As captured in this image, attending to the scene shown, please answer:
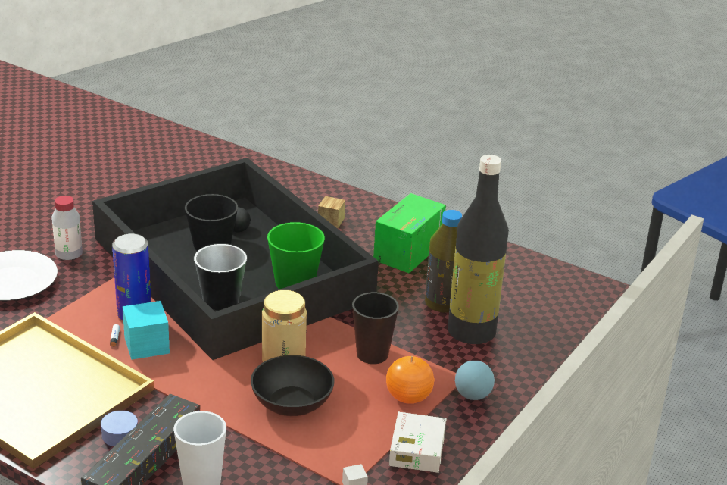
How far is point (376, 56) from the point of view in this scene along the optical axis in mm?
4885

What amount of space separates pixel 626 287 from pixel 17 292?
989 millimetres

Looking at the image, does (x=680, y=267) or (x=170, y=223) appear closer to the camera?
(x=680, y=267)

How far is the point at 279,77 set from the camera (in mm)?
4679

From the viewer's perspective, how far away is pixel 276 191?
217.6 cm

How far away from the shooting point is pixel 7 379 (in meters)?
1.816

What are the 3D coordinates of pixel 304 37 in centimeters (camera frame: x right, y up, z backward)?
(-23.3, 81.2, -501.1)

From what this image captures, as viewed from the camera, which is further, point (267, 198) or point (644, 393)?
point (267, 198)

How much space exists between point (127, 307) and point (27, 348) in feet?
0.526

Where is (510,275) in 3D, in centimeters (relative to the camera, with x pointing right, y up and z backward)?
(24.5, -5.5, -211.4)

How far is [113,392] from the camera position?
1.802 m

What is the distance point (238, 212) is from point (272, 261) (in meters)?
0.177

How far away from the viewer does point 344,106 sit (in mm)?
4497

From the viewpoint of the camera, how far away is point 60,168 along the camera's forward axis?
2355 mm

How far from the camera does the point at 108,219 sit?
6.787 ft

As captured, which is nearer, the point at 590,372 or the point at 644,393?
the point at 590,372

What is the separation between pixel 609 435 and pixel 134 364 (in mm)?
721
